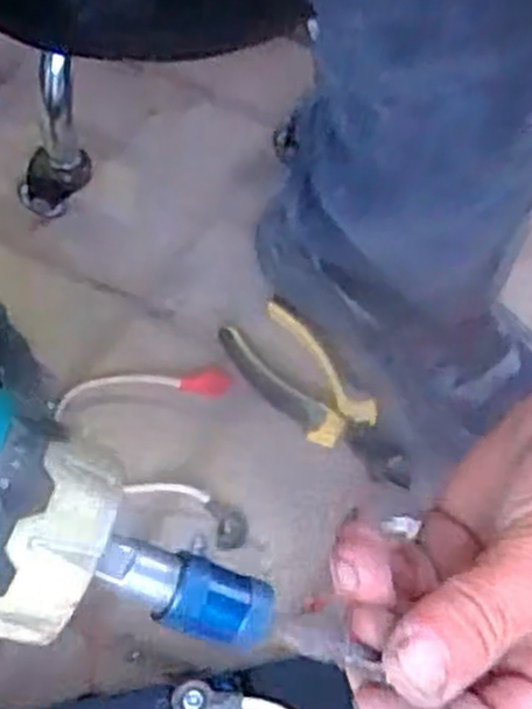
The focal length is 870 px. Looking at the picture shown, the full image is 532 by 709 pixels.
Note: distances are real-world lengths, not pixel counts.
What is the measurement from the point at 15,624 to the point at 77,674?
31.6 centimetres

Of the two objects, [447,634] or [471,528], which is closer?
[447,634]

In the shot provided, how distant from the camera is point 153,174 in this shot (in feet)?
2.20

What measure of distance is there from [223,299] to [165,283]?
4.6cm

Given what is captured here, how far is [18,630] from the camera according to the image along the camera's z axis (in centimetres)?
17.1

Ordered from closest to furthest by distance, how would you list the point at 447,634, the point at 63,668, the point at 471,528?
1. the point at 447,634
2. the point at 471,528
3. the point at 63,668

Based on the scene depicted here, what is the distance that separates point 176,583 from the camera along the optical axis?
0.626 ft

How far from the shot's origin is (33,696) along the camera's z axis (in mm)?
453

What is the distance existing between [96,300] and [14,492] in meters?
0.45

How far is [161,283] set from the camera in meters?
0.61

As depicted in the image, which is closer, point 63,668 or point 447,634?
point 447,634

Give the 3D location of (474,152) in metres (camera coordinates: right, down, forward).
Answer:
(0.071, -0.068, 0.301)

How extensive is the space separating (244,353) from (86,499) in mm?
389

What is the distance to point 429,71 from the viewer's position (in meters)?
0.28

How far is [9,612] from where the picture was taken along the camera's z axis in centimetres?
16.8

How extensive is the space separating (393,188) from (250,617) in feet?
0.71

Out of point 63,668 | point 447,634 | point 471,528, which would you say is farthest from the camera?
point 63,668

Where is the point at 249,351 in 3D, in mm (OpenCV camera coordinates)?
(-11, -1, 561)

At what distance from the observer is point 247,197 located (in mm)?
649

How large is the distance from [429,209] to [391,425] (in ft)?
0.69

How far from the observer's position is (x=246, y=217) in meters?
0.64

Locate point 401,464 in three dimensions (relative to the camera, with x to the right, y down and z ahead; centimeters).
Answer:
(8.1, 6.6, 51.5)
